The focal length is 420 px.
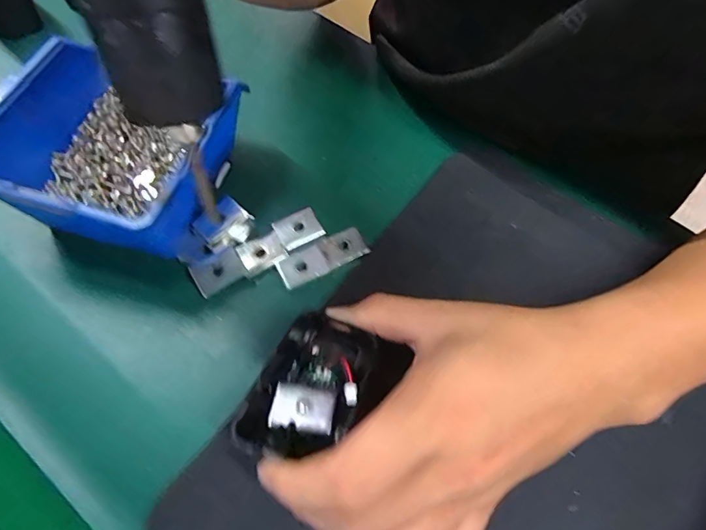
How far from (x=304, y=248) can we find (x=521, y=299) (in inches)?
5.26

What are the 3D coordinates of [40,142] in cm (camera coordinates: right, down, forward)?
(-17.9, -7.0, 24.5)

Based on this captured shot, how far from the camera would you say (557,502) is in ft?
0.652

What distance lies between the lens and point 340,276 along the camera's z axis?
25.1 cm

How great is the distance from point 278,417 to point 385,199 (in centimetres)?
15.7

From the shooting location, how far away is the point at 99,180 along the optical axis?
0.254 meters

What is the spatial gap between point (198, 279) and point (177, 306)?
0.021 meters

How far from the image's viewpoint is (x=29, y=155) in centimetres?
24.1

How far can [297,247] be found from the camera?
0.254m

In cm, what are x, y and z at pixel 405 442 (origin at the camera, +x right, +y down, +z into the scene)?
(1.8, 6.2, 14.7)

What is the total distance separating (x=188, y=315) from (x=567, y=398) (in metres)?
0.196

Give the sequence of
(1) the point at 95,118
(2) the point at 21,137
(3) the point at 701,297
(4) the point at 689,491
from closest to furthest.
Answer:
(3) the point at 701,297, (4) the point at 689,491, (2) the point at 21,137, (1) the point at 95,118

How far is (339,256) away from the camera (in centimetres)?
25.2

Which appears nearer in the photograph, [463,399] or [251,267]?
[463,399]

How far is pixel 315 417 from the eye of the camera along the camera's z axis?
189 millimetres

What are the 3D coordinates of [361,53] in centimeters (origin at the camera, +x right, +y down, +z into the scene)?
(0.7, -17.2, 34.1)

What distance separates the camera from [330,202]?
11.00 inches

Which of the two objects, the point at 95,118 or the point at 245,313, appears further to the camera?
the point at 95,118

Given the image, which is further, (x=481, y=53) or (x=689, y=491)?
(x=481, y=53)

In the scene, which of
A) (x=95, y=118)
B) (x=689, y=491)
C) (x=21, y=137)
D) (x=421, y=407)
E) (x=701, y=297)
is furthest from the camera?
(x=95, y=118)

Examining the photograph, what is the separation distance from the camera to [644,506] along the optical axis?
20.0 cm

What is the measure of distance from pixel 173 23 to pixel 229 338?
0.160m

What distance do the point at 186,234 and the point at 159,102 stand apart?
0.134 meters
